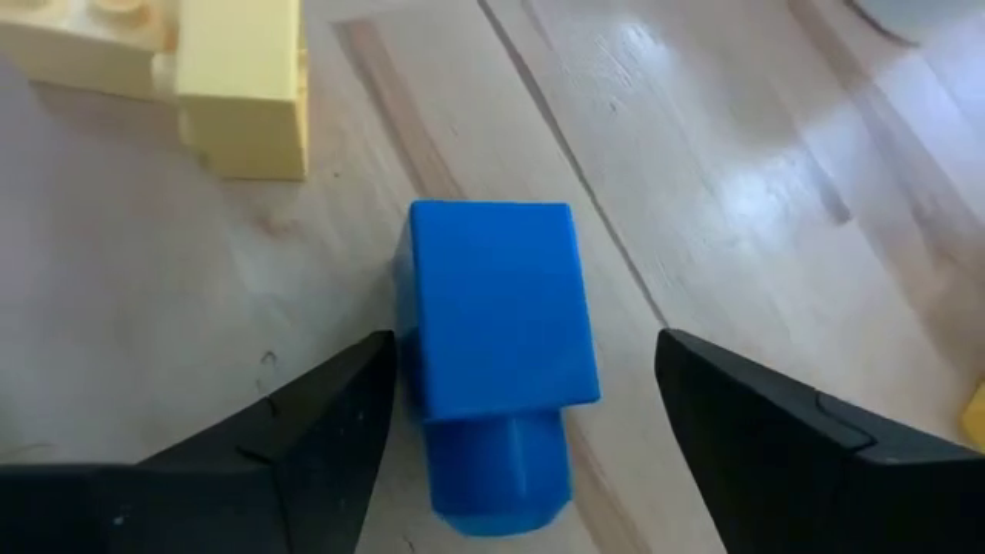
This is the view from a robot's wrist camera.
Is the yellow blocks at (231, 62) to the gripper's left or to its right? -> Left
I want to know the distance between the gripper fingertips and the blue block at (496, 362). (Unit: centimetres) -> ~3.2 centimetres
wrist camera vertical offset from the gripper axis to the yellow blocks at (231, 62)
(Unit: centimetres) -> 6.0 centimetres up
